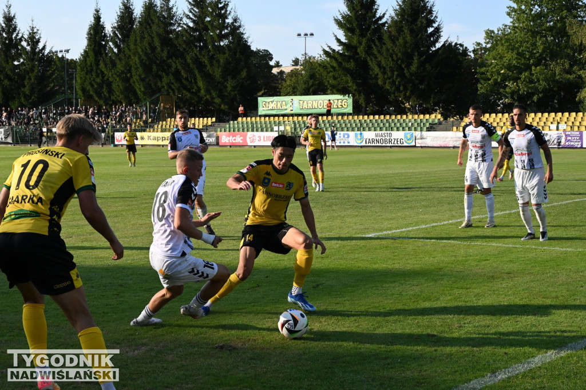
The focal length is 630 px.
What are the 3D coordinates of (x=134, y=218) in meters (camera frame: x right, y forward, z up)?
(-3.35, 13.20, -0.49)

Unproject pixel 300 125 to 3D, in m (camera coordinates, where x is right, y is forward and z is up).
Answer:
(0.71, 57.81, 6.45)

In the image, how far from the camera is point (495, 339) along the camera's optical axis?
18.0 feet

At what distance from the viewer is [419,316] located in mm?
6195

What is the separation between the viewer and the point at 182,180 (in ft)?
18.0

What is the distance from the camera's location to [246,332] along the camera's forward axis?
580cm

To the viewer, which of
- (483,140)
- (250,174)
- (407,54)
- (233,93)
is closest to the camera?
(250,174)

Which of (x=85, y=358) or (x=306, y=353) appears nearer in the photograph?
(x=85, y=358)

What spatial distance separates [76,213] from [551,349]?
11444 millimetres

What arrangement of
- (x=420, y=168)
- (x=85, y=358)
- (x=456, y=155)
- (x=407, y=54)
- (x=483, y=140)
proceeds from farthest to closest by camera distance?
(x=407, y=54)
(x=456, y=155)
(x=420, y=168)
(x=483, y=140)
(x=85, y=358)

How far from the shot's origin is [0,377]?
4707mm

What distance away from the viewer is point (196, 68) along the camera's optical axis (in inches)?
3022

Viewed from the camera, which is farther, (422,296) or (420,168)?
(420,168)

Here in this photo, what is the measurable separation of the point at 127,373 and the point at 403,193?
13.5m

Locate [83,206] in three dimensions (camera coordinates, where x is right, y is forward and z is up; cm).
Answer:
(-144, 429, -8)

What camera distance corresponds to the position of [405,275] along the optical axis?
7.99 metres

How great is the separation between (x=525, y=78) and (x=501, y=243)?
165ft

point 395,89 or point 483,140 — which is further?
point 395,89

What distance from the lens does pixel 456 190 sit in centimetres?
1808

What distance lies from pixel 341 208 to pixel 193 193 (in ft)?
31.0

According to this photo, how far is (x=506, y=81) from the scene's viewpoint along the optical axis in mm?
58938

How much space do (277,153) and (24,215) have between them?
2887 millimetres

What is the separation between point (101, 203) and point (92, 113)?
61192 millimetres
